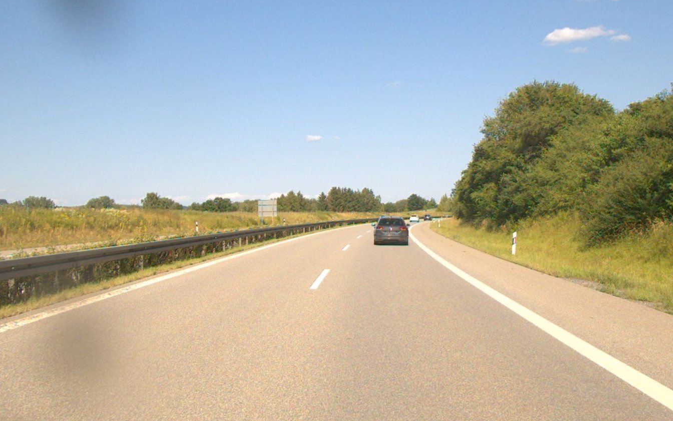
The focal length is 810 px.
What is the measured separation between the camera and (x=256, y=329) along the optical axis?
10.7m

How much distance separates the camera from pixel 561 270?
21.3 m

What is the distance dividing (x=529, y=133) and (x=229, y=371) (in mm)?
50551

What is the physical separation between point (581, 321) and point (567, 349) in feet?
9.00

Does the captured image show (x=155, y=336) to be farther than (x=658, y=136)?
No

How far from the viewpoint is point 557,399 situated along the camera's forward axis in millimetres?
6722

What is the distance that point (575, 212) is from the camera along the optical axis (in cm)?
3948

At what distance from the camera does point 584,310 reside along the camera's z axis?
13054mm

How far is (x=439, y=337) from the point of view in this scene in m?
10.1

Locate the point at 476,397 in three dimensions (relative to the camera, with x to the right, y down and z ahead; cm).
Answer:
(118, 150, 677)

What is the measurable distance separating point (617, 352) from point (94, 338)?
6.12m

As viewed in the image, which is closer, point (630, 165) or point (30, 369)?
point (30, 369)

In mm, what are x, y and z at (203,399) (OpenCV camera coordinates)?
(-1086, 1476, 6708)

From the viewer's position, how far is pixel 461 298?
14.7 metres

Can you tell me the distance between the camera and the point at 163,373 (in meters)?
7.70

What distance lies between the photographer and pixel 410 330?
1077cm

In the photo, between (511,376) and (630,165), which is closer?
(511,376)

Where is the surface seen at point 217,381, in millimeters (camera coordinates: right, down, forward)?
(-1082, 1476, 7412)

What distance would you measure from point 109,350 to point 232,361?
1.57 m

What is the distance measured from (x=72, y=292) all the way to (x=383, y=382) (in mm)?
9269

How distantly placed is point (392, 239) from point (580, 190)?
9.52 meters

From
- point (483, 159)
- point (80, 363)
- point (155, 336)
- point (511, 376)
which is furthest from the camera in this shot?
point (483, 159)

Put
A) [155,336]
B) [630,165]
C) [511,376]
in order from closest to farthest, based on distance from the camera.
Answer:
1. [511,376]
2. [155,336]
3. [630,165]
